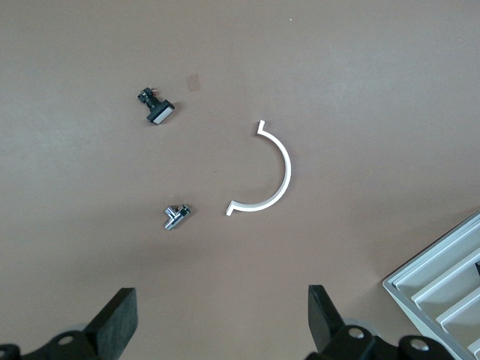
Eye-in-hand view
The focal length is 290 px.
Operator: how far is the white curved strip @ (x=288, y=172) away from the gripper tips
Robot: ~422 millimeters
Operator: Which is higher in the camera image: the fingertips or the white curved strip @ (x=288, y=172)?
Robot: the white curved strip @ (x=288, y=172)
